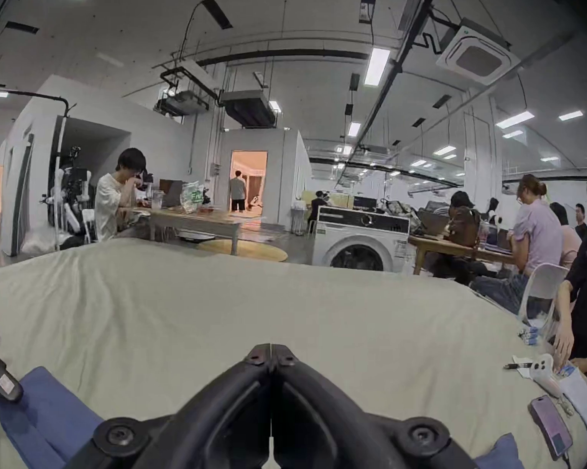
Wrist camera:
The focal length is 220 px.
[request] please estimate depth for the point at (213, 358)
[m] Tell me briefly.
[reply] It's about 0.30m away.
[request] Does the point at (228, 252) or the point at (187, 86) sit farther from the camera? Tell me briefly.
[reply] The farther one is the point at (187, 86).
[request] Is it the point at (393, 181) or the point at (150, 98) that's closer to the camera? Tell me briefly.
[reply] The point at (150, 98) sits closer.
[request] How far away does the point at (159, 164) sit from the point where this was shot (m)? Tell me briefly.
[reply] Roughly 4.72m.
